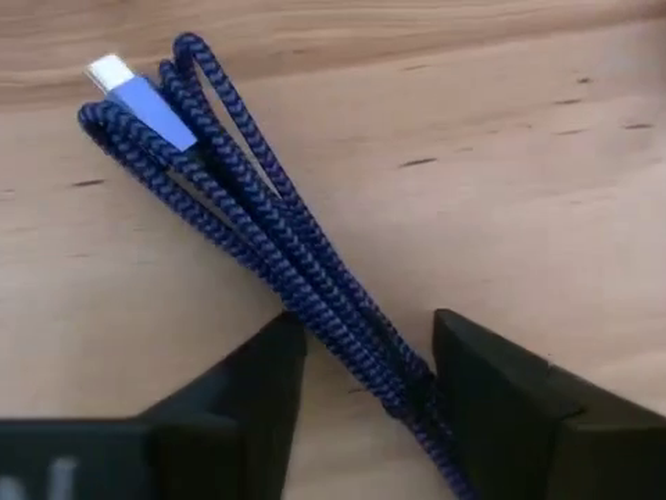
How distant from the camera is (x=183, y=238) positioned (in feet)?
0.331

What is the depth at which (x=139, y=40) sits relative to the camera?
0.326 feet

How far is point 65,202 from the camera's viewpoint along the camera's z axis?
0.322 ft

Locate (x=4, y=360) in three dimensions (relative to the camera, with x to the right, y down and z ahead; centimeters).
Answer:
(-7.3, 2.4, 9.8)

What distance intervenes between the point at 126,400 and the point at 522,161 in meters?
0.111

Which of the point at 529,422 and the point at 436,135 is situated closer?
the point at 529,422

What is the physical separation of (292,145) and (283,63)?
0.062 ft

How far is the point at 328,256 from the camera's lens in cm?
10.0

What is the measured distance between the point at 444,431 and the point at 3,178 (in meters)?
0.113

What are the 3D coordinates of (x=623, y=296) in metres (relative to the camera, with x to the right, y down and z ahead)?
(0.077, 0.012, 0.118)

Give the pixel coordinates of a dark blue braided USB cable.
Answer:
(257, 196)

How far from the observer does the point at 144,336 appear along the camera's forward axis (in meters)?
0.102

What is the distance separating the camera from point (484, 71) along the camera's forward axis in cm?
11.1

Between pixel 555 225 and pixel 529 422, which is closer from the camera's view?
pixel 529 422

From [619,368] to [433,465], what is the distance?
0.056 m

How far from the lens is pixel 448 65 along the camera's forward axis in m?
0.109

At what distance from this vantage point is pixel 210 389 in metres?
0.066

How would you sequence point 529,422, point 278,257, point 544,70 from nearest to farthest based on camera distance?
1. point 529,422
2. point 278,257
3. point 544,70
